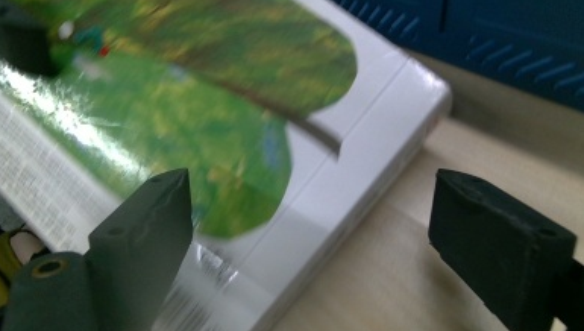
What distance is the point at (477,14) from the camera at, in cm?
11.8 centimeters
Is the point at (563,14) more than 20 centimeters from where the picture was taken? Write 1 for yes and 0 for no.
0
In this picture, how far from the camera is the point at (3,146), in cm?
11.7 centimeters
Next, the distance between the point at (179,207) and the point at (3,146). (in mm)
89 millimeters
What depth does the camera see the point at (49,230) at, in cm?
11.2 centimeters
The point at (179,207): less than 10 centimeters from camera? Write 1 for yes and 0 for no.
1
